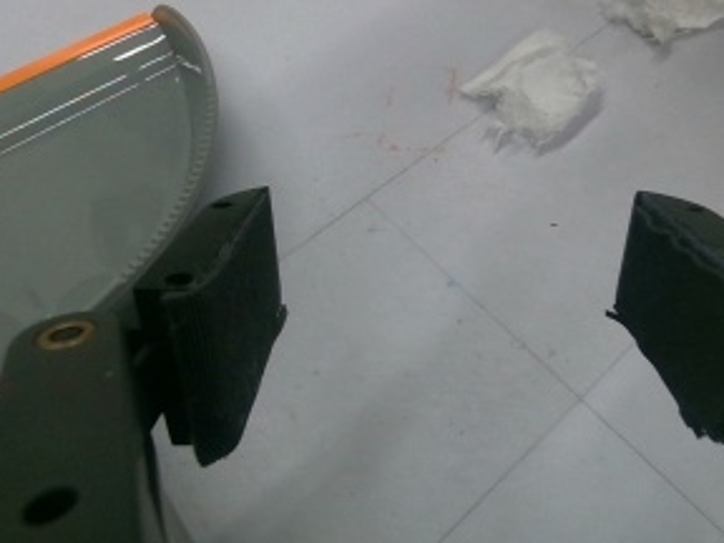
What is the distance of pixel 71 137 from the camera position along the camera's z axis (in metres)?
0.208

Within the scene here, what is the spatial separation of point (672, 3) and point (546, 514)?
204 mm

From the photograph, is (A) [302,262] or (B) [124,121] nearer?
(A) [302,262]

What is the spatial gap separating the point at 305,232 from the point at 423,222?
0.038 metres

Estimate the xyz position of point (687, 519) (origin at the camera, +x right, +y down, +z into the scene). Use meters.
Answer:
(0.079, 0.060, 0.123)

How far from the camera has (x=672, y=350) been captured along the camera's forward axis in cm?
8.8

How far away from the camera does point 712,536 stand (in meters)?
0.120

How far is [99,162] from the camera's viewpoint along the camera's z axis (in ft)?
0.656

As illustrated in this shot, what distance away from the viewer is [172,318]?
3.02 inches

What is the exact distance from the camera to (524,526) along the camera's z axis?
0.127m

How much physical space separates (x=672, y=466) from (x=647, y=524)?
0.016 meters

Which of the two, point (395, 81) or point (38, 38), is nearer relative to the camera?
point (395, 81)

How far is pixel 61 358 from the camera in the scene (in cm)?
7.2

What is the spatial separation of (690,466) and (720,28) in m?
0.173

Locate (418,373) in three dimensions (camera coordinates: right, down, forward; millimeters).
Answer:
(16, 28, 149)

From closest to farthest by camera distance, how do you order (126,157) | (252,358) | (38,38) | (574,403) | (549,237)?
1. (252,358)
2. (574,403)
3. (549,237)
4. (126,157)
5. (38,38)

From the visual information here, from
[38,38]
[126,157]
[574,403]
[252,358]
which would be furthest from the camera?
[38,38]

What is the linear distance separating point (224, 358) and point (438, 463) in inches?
2.99

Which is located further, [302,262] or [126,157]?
[126,157]

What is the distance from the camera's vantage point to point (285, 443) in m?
0.144

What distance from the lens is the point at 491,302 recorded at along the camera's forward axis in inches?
6.20

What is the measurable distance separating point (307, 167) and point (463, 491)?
11.6 cm

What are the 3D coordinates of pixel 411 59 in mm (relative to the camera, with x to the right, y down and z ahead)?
(20, -83, 211)
